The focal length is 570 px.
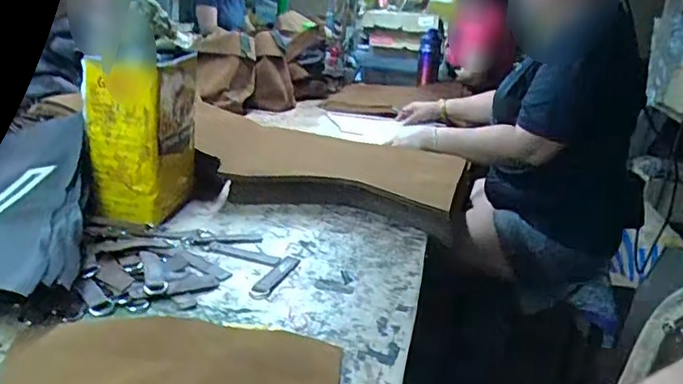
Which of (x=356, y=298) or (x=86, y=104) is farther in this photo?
(x=86, y=104)

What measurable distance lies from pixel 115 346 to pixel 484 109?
49.47 inches

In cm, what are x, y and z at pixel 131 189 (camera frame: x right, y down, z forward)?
(-30.4, -0.3, 82.2)

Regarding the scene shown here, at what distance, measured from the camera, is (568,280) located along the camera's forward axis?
4.363ft

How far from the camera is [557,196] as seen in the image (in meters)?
1.33

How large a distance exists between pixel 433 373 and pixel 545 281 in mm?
386

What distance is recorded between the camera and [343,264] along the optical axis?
2.567ft

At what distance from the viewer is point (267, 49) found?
1742 millimetres

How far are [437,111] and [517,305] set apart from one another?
2.131 ft

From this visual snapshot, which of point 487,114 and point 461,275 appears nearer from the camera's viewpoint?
point 461,275

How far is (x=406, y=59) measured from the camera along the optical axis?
2543 mm

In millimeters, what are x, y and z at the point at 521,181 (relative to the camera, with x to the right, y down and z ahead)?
(406, -23, 1274)

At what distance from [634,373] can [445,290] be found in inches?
20.42

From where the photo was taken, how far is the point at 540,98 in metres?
1.29

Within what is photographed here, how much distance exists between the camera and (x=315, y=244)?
2.762ft

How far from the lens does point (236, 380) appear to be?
49.9cm

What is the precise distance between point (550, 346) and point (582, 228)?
30.6 cm

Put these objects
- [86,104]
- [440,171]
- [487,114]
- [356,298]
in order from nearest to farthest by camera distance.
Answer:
1. [356,298]
2. [86,104]
3. [440,171]
4. [487,114]

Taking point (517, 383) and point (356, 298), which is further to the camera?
point (517, 383)

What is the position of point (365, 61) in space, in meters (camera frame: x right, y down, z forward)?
(0.112, -0.613, 2.650)

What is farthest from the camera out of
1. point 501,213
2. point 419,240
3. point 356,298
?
point 501,213

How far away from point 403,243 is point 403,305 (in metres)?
0.20

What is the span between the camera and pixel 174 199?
0.88 m
